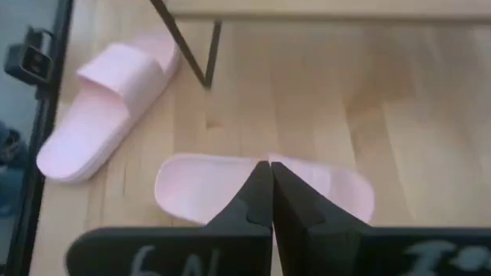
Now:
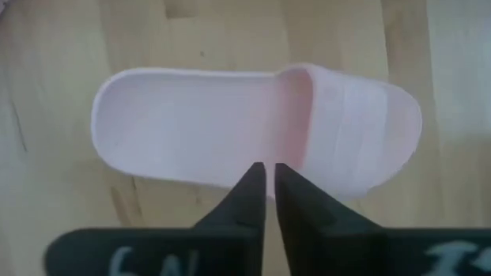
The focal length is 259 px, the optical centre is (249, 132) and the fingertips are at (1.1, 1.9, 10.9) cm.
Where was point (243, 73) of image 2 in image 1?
[245, 159]
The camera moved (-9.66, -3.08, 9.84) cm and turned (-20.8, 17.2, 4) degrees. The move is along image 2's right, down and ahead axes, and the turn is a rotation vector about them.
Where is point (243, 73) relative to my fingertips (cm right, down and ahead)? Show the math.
Same point in image 1: (245, 159)
Lens distortion: small
Without the rotation = (245, 159) rotated by (20.8, -17.2, -4) degrees = (161, 65)
Shift in x = 161 - 243 = -82 px
Pixels from centre = 161 - 249 = -88 px
Depth = (focal length * move right - pixels from centre * move ahead) / shift = (259 * (-9.66) - (-88) * 9.84) / (-82) = (-2501.94 - (-865.92)) / (-82) = -1636.02 / (-82) = 20.0 cm
Right of the camera = (x - centre x) * depth / focal length = (243 - 249) * 20.0 / 259 = -0.5 cm
Down from the camera = (y - centre y) * depth / focal length = (73 - 132) * 20.0 / 259 = -4.6 cm
Offset = (right, down, depth) - fingertips = (-0.5, -4.6, 20.0) - (1.1, 1.9, 10.9) = (-1.6, -6.5, 9.1) cm
Between the fingers? no
